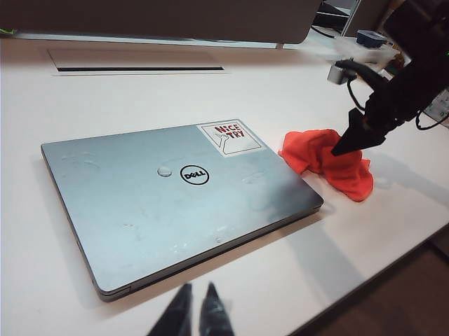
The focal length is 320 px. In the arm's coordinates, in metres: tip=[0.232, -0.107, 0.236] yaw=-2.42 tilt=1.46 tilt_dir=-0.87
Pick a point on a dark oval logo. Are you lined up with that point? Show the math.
Dark oval logo: at (195, 175)
Where the gripper would land if lowered straight down: below the picture
Error right in the picture ≈ -0.004 m
Error up in the picture ≈ 0.299 m
Picture right, in the arm's axes = (cos(yaw), sin(yaw)) = (cos(-2.42), sin(-2.42)) = (-0.751, -0.661)
Picture up, in the arm's axes = (-sin(yaw), cos(yaw)) = (0.661, -0.751)
Move = error right × picture right + error up × picture up = -0.004 × (-0.751, -0.661) + 0.299 × (0.661, -0.751) = (0.201, -0.222) m
New position = tip + move = (0.232, -0.107) + (0.201, -0.222) = (0.433, -0.329) m
Length of the move = √(0.201² + (-0.222)²) = 0.299 m
Lined up (within 0.02 m)? 0.299 ≥ 0.02, so no
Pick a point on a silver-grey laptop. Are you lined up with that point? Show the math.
Silver-grey laptop: at (158, 201)
Where the gripper would land if lowered straight down: below the picture
Error right in the picture ≈ -0.042 m
Error up in the picture ≈ 0.237 m
Picture right, in the arm's axes = (cos(yaw), sin(yaw)) = (cos(-2.42), sin(-2.42)) = (-0.751, -0.661)
Picture up, in the arm's axes = (-sin(yaw), cos(yaw)) = (0.661, -0.751)
Move = error right × picture right + error up × picture up = -0.042 × (-0.751, -0.661) + 0.237 × (0.661, -0.751) = (0.188, -0.150) m
New position = tip + move = (0.232, -0.107) + (0.188, -0.150) = (0.420, -0.257) m
Length of the move = √(0.188² + (-0.150)²) = 0.241 m
Lined up (within 0.02 m)? 0.241 ≥ 0.02, so no
